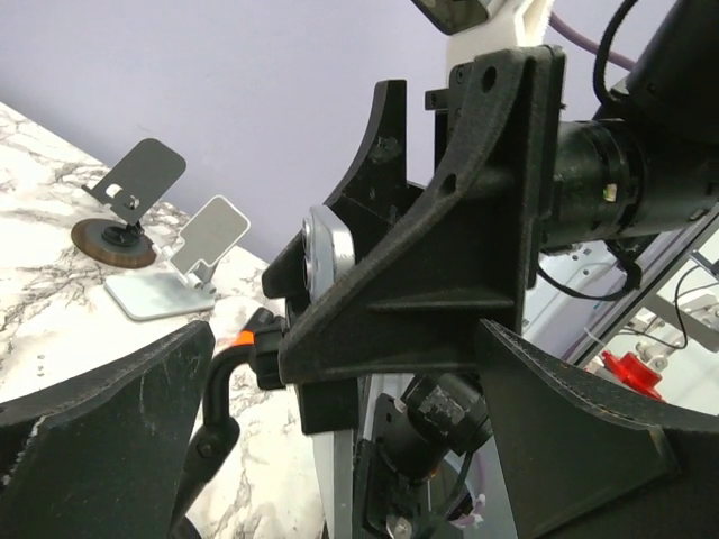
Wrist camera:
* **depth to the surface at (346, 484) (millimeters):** 177
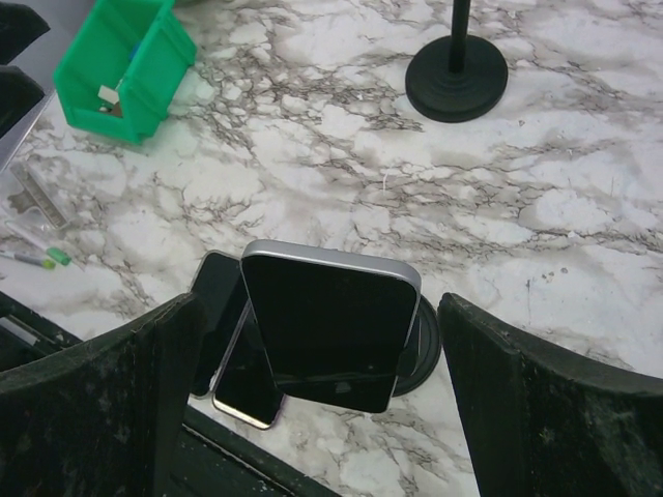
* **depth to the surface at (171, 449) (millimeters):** 120
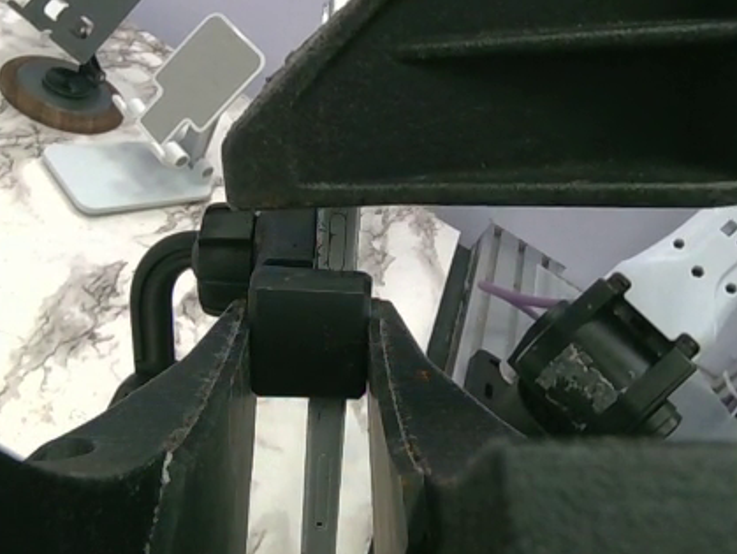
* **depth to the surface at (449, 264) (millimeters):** 637
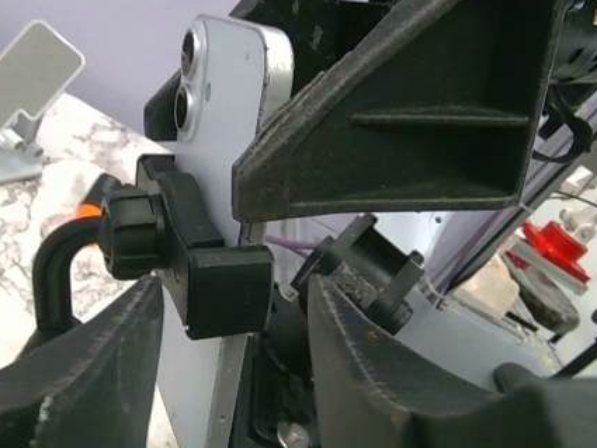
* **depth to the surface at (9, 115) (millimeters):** 429
